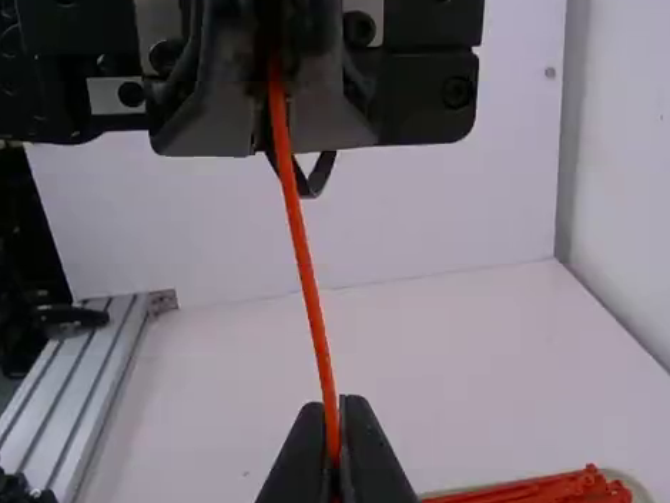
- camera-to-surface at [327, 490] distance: 7 centimetres
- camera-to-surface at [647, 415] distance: 61 centimetres
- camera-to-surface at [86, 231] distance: 83 centimetres
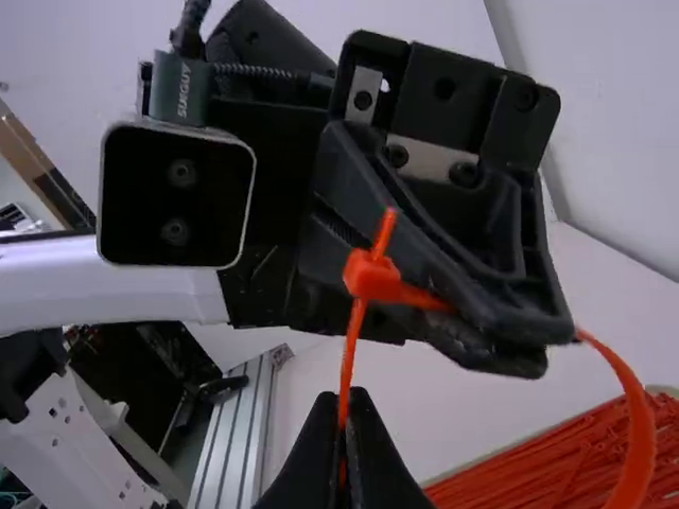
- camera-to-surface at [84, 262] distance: 24 centimetres
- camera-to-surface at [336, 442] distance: 7 centimetres
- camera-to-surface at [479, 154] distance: 13 centimetres
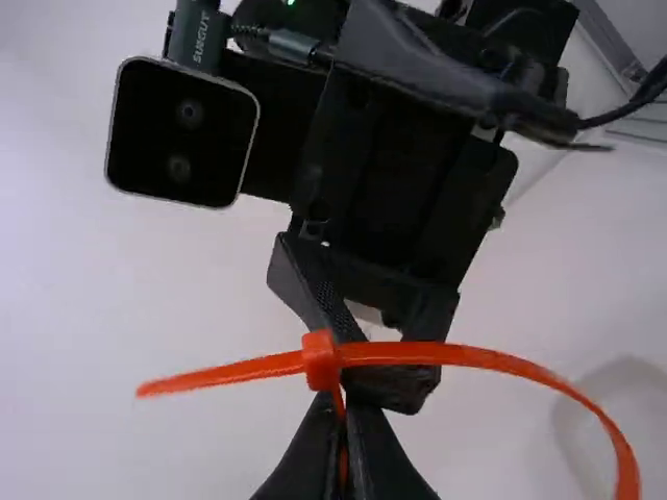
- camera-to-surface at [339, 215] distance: 14 centimetres
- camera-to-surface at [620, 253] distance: 58 centimetres
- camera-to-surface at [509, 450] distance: 51 centimetres
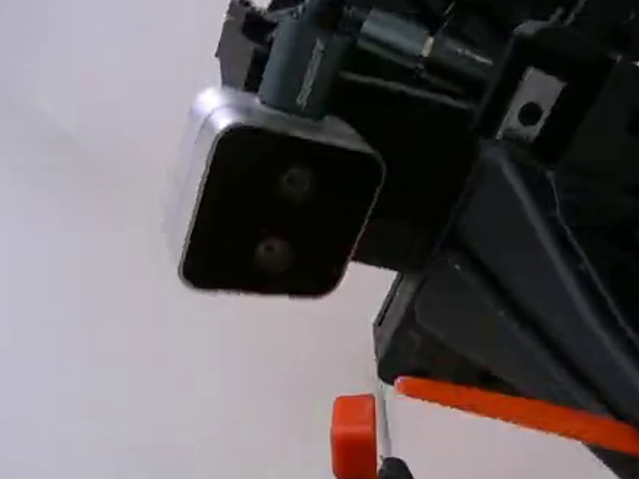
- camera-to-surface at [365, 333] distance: 102 centimetres
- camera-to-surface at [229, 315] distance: 86 centimetres
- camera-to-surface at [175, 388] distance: 66 centimetres
